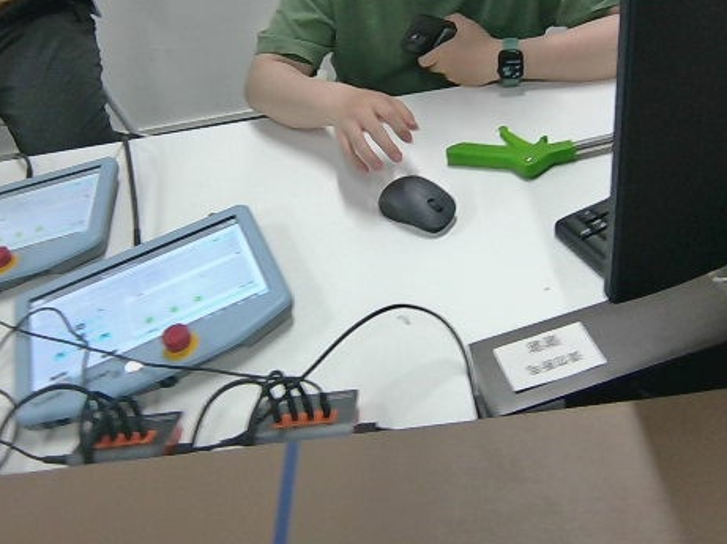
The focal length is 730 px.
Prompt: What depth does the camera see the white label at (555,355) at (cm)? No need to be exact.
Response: 61 centimetres.

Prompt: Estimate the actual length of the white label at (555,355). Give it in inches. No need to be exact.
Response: 3 inches.

